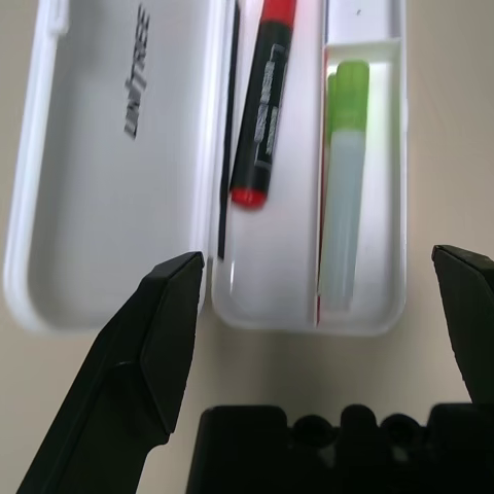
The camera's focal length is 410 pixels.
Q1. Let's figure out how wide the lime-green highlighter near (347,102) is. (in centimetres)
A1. 1.5 cm

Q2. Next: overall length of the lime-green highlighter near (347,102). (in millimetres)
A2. 112 mm

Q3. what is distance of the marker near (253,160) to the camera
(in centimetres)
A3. 18.5 cm

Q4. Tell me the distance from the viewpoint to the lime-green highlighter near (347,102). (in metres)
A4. 0.179 m

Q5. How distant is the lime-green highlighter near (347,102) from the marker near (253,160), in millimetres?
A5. 49 mm

